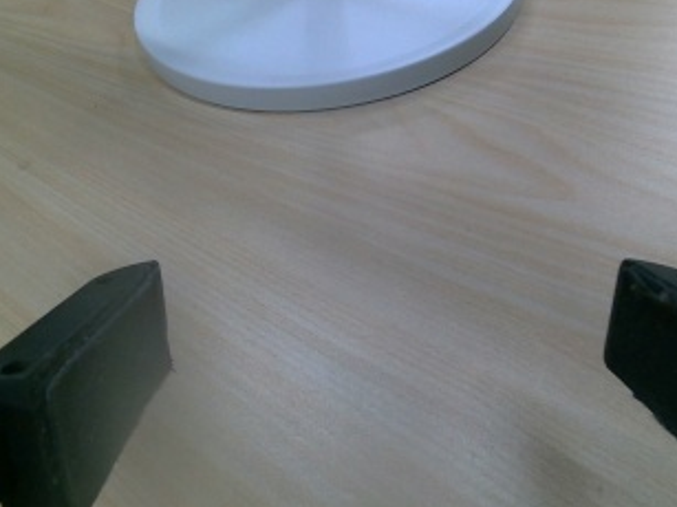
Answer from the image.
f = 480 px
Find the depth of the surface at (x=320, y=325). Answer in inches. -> 6 inches.
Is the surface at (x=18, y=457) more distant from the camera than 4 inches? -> No
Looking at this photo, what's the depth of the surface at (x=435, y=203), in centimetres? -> That's 17 centimetres.
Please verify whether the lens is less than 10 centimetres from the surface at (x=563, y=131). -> No
